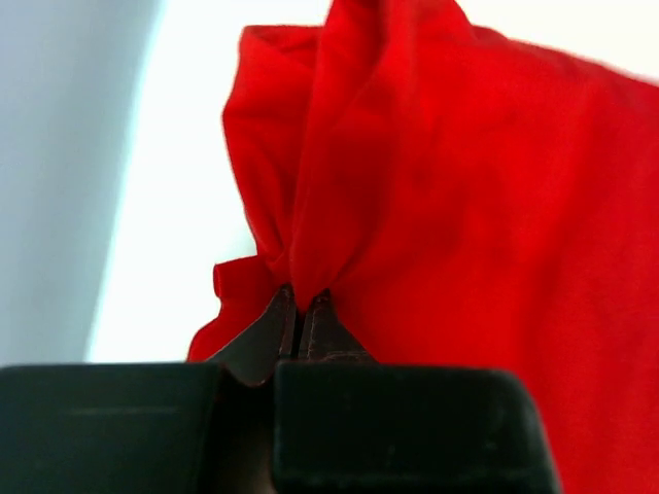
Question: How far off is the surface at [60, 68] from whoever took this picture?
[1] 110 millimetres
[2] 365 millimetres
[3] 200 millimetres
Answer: 3

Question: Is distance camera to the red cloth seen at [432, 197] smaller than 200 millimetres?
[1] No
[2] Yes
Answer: 2

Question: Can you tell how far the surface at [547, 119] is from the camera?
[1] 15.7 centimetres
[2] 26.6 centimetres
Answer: 1

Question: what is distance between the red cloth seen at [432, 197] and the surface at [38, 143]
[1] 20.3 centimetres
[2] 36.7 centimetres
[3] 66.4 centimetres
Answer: 1

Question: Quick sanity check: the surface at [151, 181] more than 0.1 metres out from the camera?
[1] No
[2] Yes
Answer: 2

